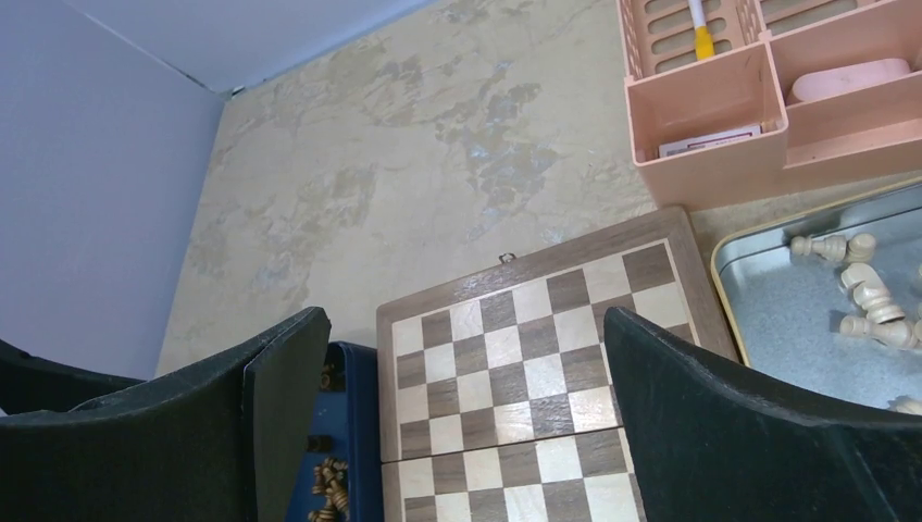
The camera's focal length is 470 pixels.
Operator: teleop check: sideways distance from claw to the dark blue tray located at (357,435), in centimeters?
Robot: left by 9.3
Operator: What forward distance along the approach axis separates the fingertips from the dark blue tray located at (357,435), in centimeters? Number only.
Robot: 5.6
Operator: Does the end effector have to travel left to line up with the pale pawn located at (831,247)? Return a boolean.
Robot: false
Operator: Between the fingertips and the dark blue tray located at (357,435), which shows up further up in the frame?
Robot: the fingertips
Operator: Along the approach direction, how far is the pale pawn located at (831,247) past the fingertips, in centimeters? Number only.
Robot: 10.8
